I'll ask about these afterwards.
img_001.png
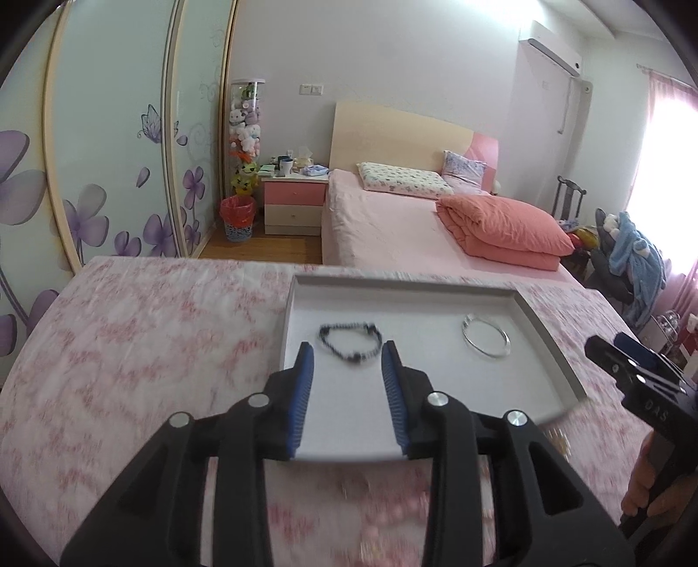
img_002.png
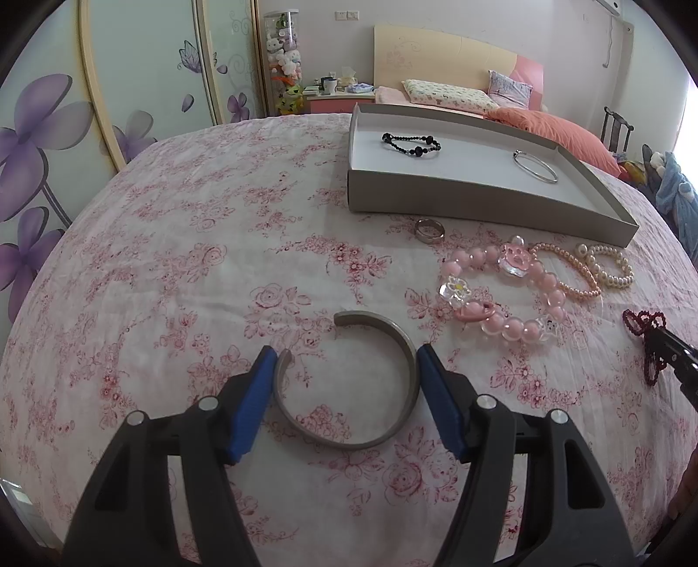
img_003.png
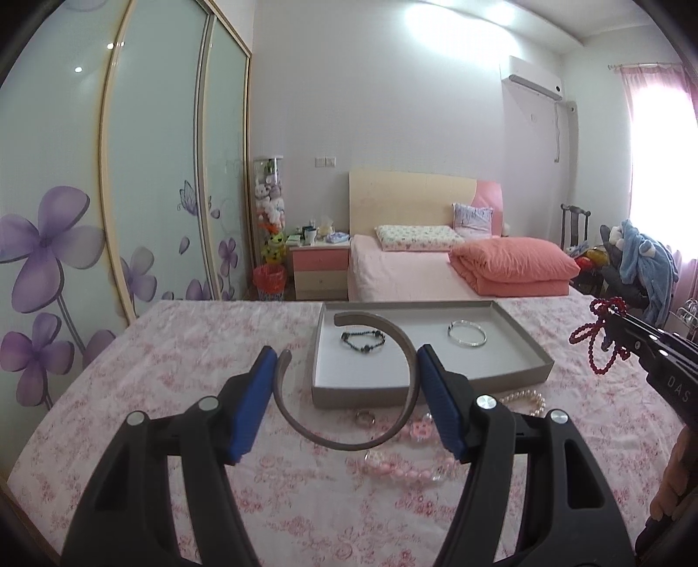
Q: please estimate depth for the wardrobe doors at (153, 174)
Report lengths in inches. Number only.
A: 35.0
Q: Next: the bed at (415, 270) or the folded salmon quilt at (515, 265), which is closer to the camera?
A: folded salmon quilt
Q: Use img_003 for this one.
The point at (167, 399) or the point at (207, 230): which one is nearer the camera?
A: point at (167, 399)
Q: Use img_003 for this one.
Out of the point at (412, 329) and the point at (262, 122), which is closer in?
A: point at (412, 329)
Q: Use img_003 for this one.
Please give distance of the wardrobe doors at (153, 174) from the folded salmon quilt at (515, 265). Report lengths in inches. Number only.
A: 70.4
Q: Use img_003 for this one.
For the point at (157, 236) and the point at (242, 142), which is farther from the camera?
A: point at (242, 142)
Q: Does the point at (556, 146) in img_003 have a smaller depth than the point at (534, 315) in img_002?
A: No.
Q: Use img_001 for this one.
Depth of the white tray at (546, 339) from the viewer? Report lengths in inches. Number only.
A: 11.1
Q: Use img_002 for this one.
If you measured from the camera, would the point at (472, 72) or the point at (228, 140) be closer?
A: point at (228, 140)
